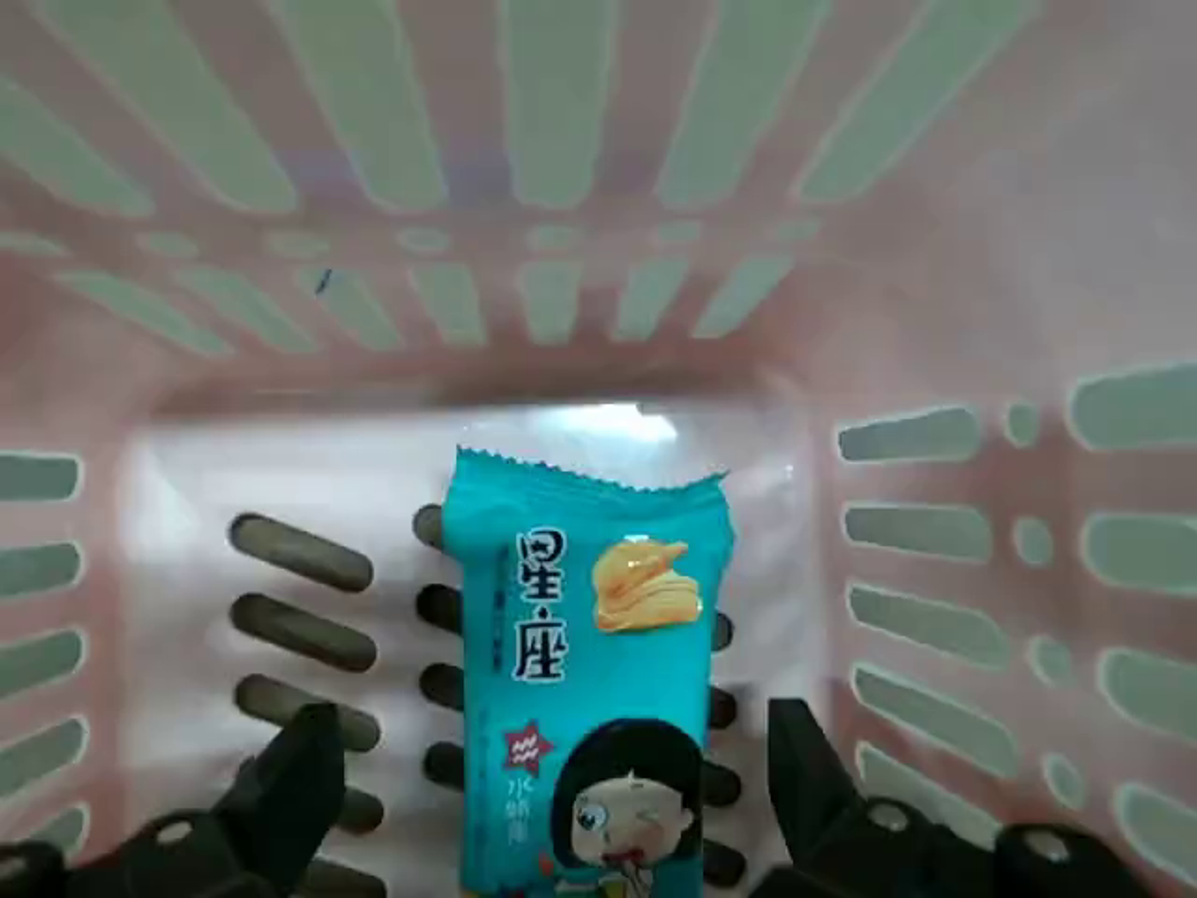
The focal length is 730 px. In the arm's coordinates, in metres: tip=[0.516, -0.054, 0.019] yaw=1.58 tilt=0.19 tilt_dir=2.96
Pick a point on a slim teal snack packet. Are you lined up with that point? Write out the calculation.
Slim teal snack packet: at (582, 695)
Spot straight below the gripper: (561, 706)
Gap right in the picture ≈ 0.005 m
Gap up in the picture ≈ 0.008 m
Picture right, in the arm's axes = (cos(yaw), sin(yaw)) = (cos(1.58), sin(1.58)) = (-0.009, 1.000)
Picture up, in the arm's axes = (-sin(yaw), cos(yaw)) = (-1.000, -0.009)
Move = gap right * picture right + gap up * picture up = 0.005 * (-0.009, 1.000) + 0.008 * (-1.000, -0.009) = (-0.008, 0.005) m
New position = tip + move = (0.516, -0.054) + (-0.008, 0.005) = (0.508, -0.049) m
Length of the move = sqrt((-0.008)^2 + 0.005^2) = 0.009 m
Lined up (within 0.02 m)? 0.009 < 0.02, so yes
